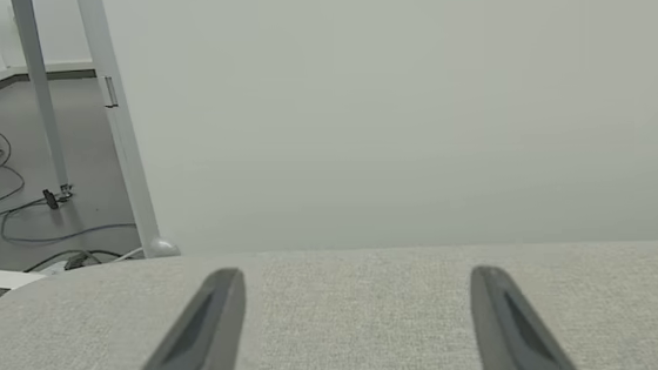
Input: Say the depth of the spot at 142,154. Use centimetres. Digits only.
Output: 71.2
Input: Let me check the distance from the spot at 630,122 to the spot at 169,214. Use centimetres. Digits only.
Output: 54.8
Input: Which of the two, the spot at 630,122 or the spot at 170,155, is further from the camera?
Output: spot at 170,155
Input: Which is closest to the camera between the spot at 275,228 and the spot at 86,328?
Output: spot at 86,328
